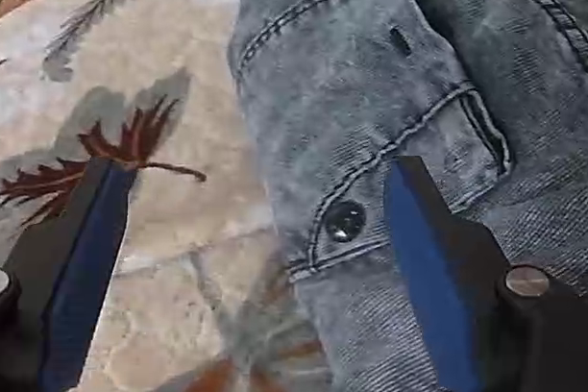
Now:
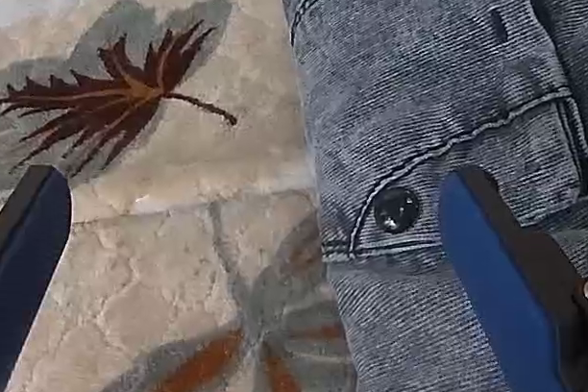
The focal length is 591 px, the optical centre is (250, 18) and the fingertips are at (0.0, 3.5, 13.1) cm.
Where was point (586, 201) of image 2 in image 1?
[505, 177]
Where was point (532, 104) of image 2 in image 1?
[440, 104]
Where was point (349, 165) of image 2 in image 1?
[296, 193]
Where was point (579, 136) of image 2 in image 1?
[486, 122]
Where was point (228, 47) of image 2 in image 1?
[191, 115]
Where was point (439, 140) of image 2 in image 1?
[370, 154]
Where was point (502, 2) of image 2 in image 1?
[398, 21]
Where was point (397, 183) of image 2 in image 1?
[340, 199]
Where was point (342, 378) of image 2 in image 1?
[325, 386]
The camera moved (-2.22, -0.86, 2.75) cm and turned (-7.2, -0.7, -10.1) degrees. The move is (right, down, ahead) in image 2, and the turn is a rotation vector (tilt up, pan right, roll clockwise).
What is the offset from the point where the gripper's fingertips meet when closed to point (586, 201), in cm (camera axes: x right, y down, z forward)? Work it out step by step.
Same point in image 1: (505, 177)
Lens distortion: too large to triangulate
Depth by eye ≈ 14.2 cm
Right of the camera ≈ 9.5 cm
Down from the camera ≈ 5.2 cm
Offset = (right, down, depth) - fingertips = (9.5, 5.2, 14.2) - (0.0, 3.5, 13.1) = (9.5, 1.7, 1.1) cm
Would the fingertips close on that exact spot? no
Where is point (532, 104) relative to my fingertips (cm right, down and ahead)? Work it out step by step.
Same point in image 1: (440, 104)
Lens distortion: too large to triangulate
Depth by eye ≈ 15.9 cm
Right of the camera ≈ 8.3 cm
Down from the camera ≈ 2.5 cm
Offset = (right, down, depth) - fingertips = (8.3, 2.5, 15.9) - (0.0, 3.5, 13.1) = (8.3, -1.0, 2.8) cm
Would the fingertips close on that exact spot? no
